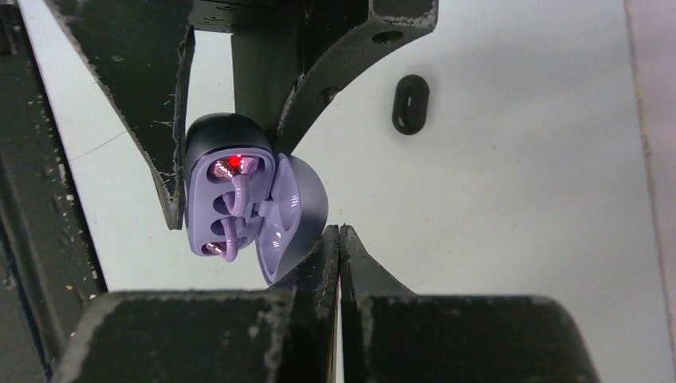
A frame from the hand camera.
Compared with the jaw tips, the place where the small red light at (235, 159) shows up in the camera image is higher.
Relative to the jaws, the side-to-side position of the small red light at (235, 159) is 32mm left.
